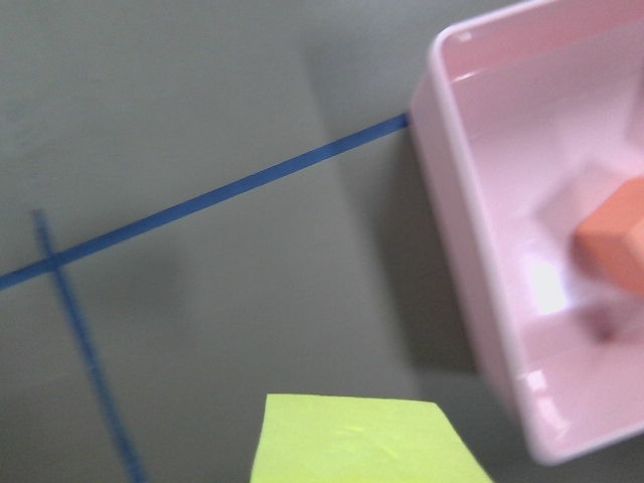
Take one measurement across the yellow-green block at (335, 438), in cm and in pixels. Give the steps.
True size ≈ 6.1 cm
Edges: (261, 438), (460, 438)
Apparent size = 460 − 261 = 199 px
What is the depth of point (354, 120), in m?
0.35
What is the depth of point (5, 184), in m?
0.34
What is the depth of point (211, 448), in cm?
35.3
